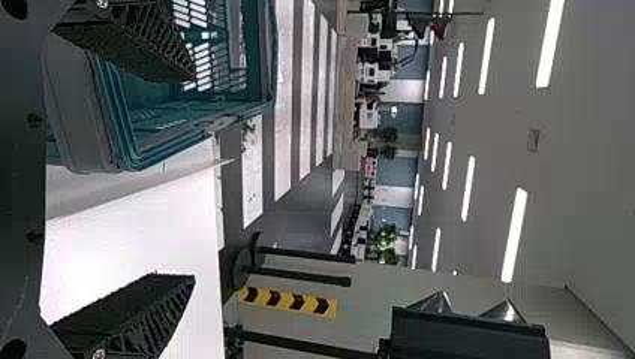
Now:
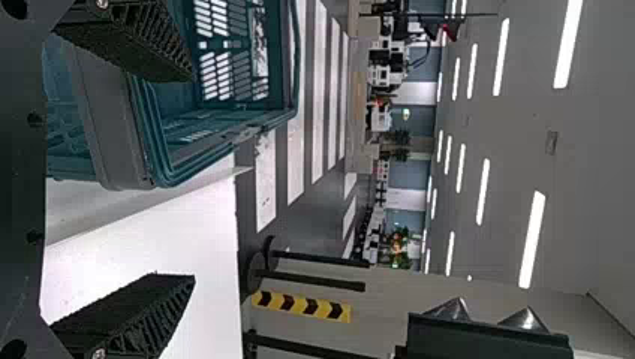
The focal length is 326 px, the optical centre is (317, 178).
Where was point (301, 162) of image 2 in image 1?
[289, 158]
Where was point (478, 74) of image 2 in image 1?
[464, 72]
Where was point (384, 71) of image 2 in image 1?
[372, 68]
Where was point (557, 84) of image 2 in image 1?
[540, 84]
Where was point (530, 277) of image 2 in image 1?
[513, 271]
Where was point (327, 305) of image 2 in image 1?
[313, 301]
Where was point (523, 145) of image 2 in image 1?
[507, 143]
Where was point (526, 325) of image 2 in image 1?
[506, 317]
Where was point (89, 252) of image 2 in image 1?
[60, 240]
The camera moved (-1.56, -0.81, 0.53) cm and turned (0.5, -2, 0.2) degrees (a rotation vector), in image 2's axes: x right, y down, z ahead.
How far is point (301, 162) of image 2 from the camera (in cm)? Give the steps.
In image 1: (289, 158)
Lens distortion: small
Corrected for the turn = (289, 158) rotated by (-0.5, 2, -0.2) degrees = (300, 161)
Parallax in x = 300 − 301 = -1 px, too small to triangulate
Depth ≈ 369.2 cm
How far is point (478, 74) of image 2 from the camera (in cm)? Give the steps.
In image 1: (464, 72)
Lens distortion: small
Corrected for the turn = (464, 72) rotated by (-0.5, 2, -0.2) degrees = (477, 73)
Parallax in x = 477 − 478 = -1 px, too small to triangulate
Depth ≈ 717.9 cm
